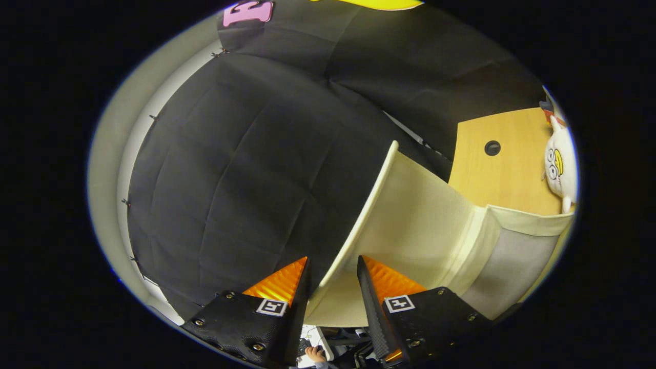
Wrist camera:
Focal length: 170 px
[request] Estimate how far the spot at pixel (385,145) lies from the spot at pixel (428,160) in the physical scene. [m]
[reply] 0.285
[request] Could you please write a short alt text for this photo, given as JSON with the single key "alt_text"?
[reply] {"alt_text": "Fisheye view of a gripper with orange fingertips at the edge of a cream fabric box, with black cloth behind and a white plush toy at the right."}
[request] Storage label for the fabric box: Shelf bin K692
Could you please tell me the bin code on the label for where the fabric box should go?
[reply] The fabric box should go in bin K692.
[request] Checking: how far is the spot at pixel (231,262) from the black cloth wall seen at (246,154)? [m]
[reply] 0.537
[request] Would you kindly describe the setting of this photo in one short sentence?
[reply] It is an indoor space with black cloth panels and a light wood-coloured surface.
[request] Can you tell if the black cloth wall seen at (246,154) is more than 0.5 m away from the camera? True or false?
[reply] True
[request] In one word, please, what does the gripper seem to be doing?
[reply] Grasping
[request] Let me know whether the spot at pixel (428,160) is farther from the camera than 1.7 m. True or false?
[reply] False
